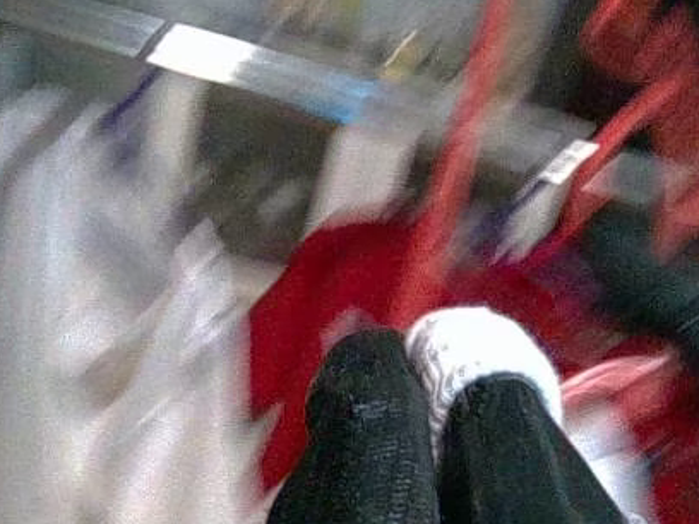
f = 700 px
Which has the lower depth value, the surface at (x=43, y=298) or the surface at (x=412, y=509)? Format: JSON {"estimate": "surface at (x=412, y=509)"}
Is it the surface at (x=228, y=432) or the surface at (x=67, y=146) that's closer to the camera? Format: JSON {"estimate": "surface at (x=228, y=432)"}
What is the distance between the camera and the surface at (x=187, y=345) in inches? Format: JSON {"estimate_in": 19.7}
